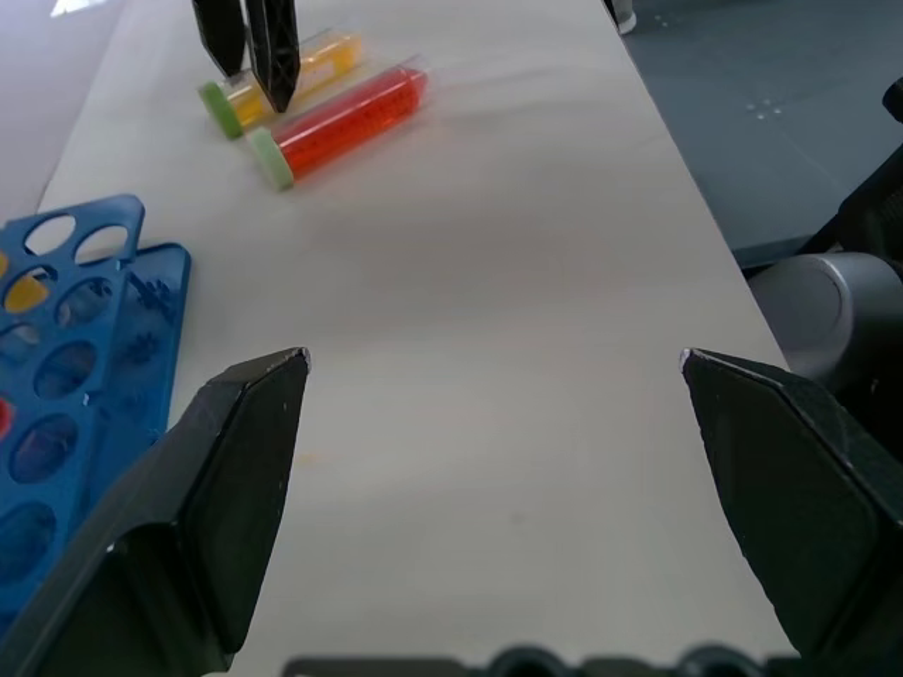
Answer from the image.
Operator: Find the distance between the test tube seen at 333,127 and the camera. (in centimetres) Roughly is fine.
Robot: 32cm
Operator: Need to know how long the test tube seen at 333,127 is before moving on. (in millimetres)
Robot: 108mm
